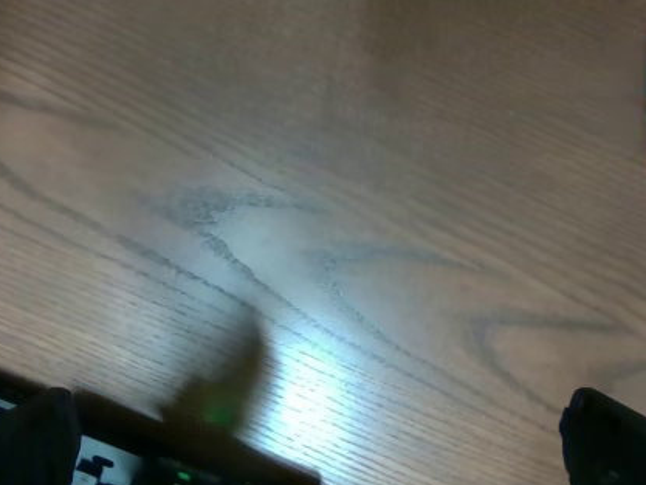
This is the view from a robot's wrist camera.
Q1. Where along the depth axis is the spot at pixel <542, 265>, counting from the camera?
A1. 33.6 centimeters

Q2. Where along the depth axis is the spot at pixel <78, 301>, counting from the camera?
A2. 35.4 centimeters

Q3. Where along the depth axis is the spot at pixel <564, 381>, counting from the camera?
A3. 35.3 centimeters

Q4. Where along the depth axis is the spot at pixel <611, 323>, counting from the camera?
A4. 34.3 centimeters

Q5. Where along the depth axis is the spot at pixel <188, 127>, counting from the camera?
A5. 32.5 centimeters

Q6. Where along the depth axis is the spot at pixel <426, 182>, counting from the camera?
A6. 32.7 centimeters

